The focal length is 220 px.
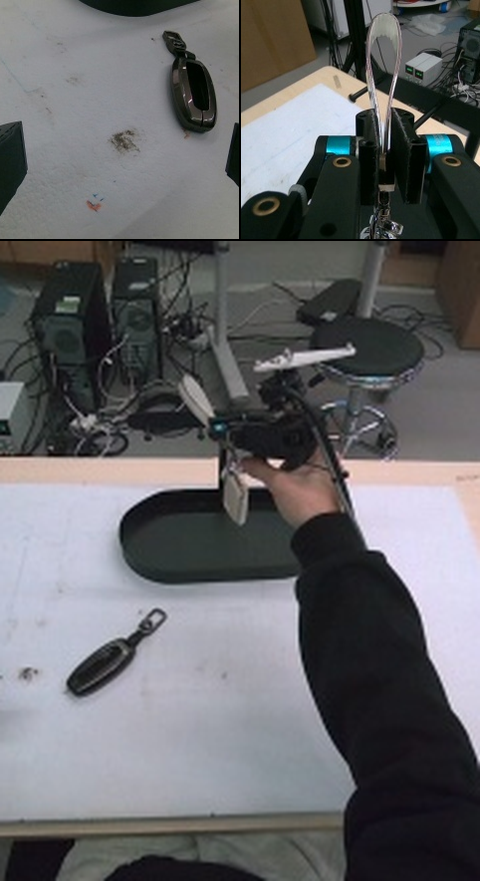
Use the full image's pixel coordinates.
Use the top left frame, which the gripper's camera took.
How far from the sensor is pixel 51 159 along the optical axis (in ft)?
0.472

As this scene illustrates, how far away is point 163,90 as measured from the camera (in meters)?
0.214

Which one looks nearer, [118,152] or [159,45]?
[118,152]

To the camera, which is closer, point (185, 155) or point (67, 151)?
point (67, 151)

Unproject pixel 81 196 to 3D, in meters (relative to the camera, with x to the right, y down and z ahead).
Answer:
(-0.024, 0.049, 0.134)

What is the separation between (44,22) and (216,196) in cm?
24.0

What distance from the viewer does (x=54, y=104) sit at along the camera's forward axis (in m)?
0.173

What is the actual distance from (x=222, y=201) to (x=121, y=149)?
3.15 inches

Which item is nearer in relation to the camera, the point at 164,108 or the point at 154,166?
the point at 154,166

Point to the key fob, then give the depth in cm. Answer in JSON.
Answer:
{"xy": [194, 94], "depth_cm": 19.8}

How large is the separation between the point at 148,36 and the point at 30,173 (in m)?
0.215

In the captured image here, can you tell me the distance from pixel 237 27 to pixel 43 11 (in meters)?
0.291

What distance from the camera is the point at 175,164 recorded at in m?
0.166

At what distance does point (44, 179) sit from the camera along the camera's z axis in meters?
0.135

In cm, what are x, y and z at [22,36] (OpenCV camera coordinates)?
(-10.1, -8.6, 21.6)

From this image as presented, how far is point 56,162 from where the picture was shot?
143mm

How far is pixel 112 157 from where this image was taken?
156 millimetres

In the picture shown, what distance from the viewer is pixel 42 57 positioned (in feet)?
0.669
